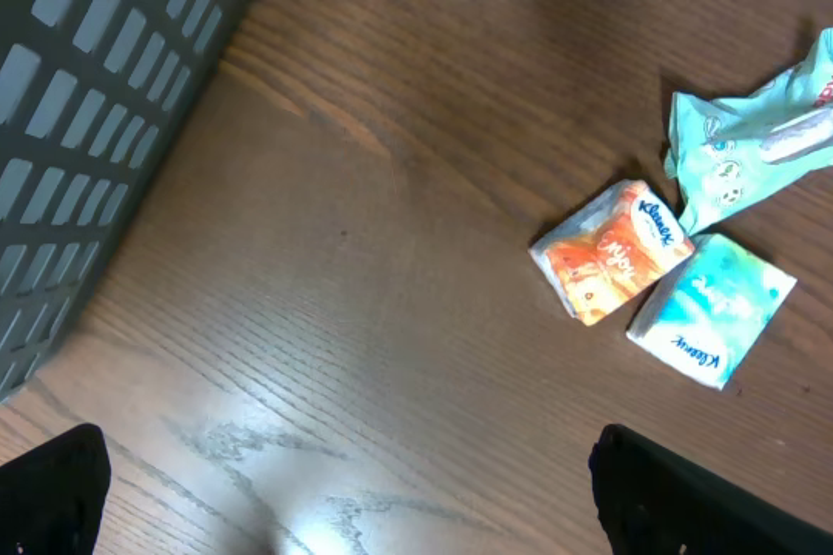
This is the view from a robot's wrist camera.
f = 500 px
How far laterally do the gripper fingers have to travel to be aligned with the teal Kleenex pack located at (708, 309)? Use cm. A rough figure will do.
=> The lateral move that lines the hand up with the teal Kleenex pack located at (708, 309) is 20 centimeters right.
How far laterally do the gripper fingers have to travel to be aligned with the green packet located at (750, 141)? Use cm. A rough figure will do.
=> The lateral move that lines the hand up with the green packet located at (750, 141) is 21 centimeters right.
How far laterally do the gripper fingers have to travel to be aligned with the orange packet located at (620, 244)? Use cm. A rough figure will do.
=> The lateral move that lines the hand up with the orange packet located at (620, 244) is 15 centimeters right.
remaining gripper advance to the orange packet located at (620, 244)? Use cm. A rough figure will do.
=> Ignoring sideways offset, the orange packet located at (620, 244) is ahead of the fingertips along the approach axis by 18 centimeters.
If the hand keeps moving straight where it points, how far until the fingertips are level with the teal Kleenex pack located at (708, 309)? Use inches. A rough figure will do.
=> Counting only the direction the gripper points, the teal Kleenex pack located at (708, 309) is ahead of the jaw tips by 7 inches.
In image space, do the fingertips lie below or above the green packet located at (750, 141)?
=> In the camera image, the fingertips are below the green packet located at (750, 141).
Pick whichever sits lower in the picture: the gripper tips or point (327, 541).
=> In the picture, point (327, 541) appears lower than the gripper tips.
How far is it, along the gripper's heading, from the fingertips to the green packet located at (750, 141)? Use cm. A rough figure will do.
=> To be level with the green packet located at (750, 141), the gripper must still advance 20 centimeters.
